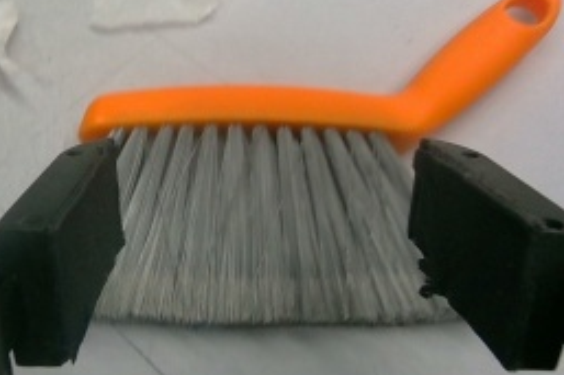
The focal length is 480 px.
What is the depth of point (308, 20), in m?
0.21
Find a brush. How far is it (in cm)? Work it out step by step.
Location: (264, 174)
Endpoints: (311, 87), (372, 323)
Size in the image = √((372 - 311)² + (323 - 87)²) = 244 px
Real size ≈ 7.8 cm
Distance from the camera = focal length × real size / size in the image = 480 × 7.8 / 244 = 15.3 cm
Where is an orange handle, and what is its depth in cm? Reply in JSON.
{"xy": [486, 49], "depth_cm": 18.6}
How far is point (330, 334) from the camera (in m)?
0.14
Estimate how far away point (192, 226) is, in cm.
14.2
